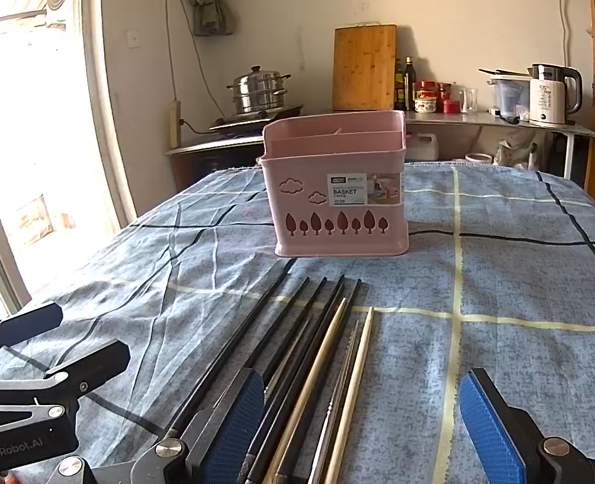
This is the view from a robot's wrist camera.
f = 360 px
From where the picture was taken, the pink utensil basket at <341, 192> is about 35.8 centimeters away.
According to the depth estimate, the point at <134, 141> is 149.4 centimeters from the camera.
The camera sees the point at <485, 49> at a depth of 135.3 centimeters.
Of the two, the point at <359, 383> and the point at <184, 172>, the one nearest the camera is the point at <359, 383>.
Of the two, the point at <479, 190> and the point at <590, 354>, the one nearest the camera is the point at <590, 354>.
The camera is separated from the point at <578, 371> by 17.9 centimeters.
